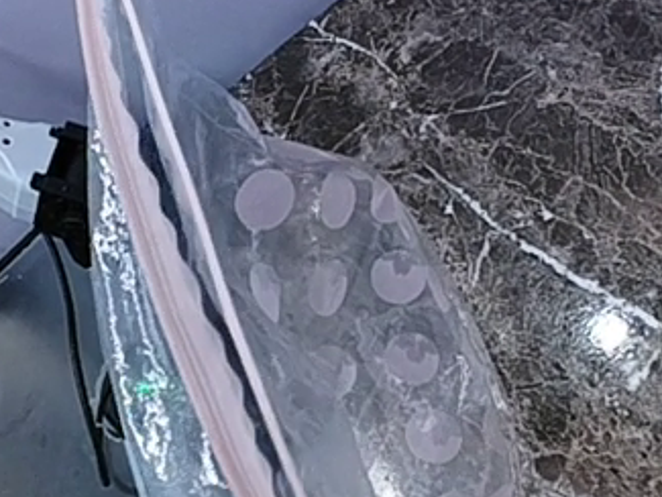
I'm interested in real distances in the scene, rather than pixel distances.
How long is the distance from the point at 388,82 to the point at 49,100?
35.5 centimetres

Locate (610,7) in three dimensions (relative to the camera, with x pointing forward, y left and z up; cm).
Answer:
(48.3, -21.4, 18.3)

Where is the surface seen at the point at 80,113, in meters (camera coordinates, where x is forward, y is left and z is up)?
(0.695, 0.265, 0.141)

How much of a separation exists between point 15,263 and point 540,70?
1.976 feet

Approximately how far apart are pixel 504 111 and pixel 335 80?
17.7 centimetres

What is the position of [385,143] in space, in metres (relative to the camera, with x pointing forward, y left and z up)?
(0.536, -0.043, 0.081)

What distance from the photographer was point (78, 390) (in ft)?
1.894

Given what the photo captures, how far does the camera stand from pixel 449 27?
1.856 ft

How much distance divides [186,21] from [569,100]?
0.412 m

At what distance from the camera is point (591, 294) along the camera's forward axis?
1.266 ft

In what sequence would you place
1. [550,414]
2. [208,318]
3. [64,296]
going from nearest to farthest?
[208,318], [550,414], [64,296]

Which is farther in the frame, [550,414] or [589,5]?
[589,5]

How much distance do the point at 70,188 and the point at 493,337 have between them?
0.305 m

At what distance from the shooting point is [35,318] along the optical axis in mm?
669

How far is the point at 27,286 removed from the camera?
2.331 ft

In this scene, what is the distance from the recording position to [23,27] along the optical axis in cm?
61.5

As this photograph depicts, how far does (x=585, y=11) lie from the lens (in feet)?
1.623

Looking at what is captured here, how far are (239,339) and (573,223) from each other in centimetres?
33.2

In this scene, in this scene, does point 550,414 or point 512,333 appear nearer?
point 550,414

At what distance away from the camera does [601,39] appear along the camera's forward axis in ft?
1.547

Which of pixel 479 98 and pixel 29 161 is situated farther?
pixel 479 98

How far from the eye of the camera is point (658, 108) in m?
0.419

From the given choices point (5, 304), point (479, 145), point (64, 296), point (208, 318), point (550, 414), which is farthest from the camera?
point (5, 304)
